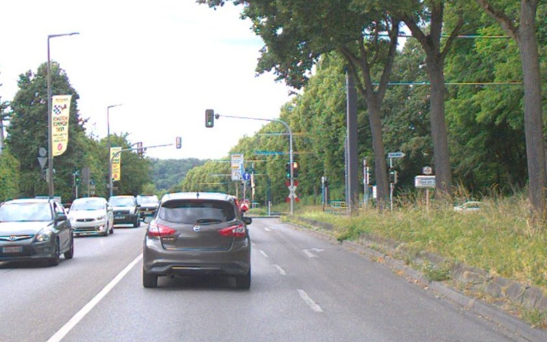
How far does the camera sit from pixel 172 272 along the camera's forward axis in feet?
52.8

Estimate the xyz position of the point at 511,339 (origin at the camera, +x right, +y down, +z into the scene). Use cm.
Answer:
(258, 175, 1149)

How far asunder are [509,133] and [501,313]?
52.8 m

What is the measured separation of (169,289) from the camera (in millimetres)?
16728

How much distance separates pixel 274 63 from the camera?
35.1m

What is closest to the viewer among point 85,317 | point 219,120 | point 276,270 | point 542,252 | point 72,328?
point 72,328

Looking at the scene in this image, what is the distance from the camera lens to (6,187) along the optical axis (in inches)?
2217

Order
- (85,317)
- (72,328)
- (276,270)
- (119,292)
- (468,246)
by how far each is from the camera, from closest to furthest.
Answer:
(72,328), (85,317), (119,292), (468,246), (276,270)

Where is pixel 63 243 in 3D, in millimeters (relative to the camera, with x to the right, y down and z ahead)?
(-4905, 1611, 24182)

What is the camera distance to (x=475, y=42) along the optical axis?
2469 inches

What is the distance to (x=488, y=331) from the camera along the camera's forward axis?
12.1 metres

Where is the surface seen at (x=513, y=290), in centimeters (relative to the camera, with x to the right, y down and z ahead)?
(327, 155, 1449)

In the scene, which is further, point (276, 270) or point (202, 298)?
point (276, 270)

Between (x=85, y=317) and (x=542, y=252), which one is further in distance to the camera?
(x=542, y=252)

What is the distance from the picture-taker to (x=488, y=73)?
198 feet

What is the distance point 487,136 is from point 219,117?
1551 centimetres

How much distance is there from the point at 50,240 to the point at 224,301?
32.7 feet

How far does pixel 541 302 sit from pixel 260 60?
950 inches

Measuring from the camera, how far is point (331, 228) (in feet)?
135

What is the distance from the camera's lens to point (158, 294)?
15758 mm

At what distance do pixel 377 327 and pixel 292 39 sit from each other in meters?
18.2

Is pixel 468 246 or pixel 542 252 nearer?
pixel 542 252

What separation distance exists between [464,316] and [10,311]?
595 cm
